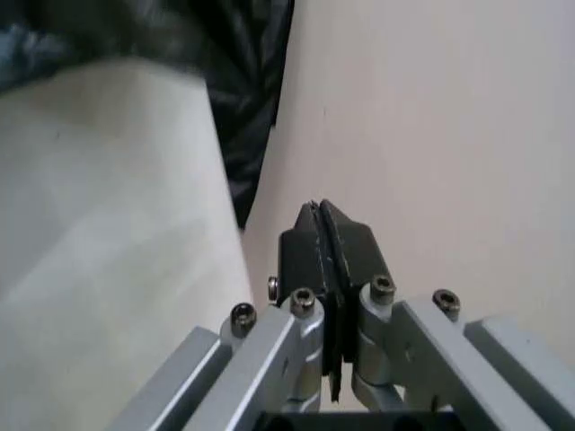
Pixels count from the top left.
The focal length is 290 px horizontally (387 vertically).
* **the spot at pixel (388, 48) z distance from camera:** 38 centimeters
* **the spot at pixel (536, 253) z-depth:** 37 centimeters
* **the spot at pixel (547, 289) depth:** 38 centimeters
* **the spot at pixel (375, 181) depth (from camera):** 40 centimeters
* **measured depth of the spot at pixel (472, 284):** 39 centimeters
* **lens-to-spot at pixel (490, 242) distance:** 38 centimeters
